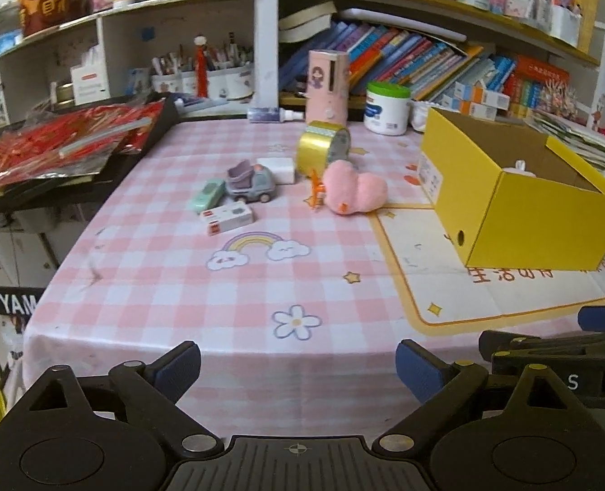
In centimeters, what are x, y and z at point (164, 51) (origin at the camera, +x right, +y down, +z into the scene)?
(-41.3, -59.3, 83.7)

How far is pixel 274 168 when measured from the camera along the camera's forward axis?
449 millimetres

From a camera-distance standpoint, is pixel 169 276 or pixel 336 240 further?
pixel 336 240

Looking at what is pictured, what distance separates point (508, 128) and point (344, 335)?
42.6 cm

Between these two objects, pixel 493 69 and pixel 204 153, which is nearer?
pixel 204 153

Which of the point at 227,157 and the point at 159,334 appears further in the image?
the point at 227,157

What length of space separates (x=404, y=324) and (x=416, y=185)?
278 mm

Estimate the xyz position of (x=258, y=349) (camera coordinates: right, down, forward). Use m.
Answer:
(-0.035, 0.081, 0.254)

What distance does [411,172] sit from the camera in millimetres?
525

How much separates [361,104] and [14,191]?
731 mm

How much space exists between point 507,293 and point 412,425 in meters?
0.315

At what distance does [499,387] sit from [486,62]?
3.053ft

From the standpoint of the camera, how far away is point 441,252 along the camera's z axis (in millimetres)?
360

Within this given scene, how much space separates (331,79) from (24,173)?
22.48 inches

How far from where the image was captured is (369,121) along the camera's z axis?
0.660 metres

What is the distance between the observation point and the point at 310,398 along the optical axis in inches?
10.60

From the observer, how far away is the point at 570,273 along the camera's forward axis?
0.339m

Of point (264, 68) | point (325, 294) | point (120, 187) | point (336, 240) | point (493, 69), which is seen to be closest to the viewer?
point (325, 294)

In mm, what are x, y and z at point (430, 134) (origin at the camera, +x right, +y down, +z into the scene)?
(180, -158, 434)

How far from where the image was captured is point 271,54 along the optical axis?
62.9 centimetres

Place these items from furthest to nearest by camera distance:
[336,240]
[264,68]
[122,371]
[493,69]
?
[493,69], [264,68], [336,240], [122,371]

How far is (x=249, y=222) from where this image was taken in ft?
1.264

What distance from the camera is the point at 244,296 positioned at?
29.9 cm
